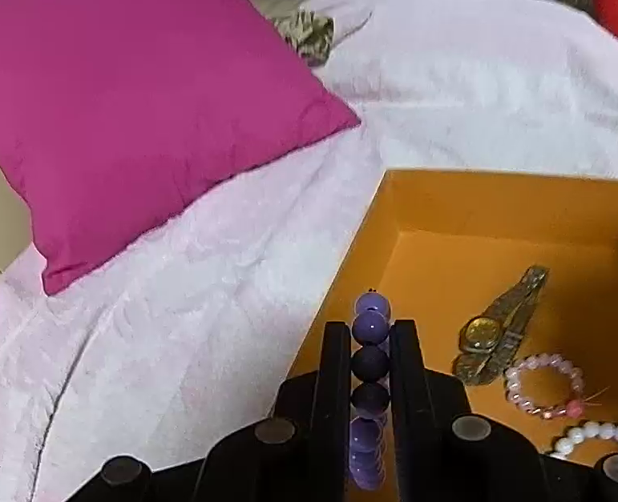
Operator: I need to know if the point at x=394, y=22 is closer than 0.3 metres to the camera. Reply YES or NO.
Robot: NO
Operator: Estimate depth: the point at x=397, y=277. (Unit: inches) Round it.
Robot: 14 inches
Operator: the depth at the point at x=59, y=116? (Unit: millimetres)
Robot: 433 millimetres
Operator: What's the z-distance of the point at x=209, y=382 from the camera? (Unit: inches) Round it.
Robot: 13 inches
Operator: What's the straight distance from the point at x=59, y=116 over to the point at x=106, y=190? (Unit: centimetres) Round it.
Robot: 9 centimetres
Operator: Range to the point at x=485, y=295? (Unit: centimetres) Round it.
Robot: 32 centimetres
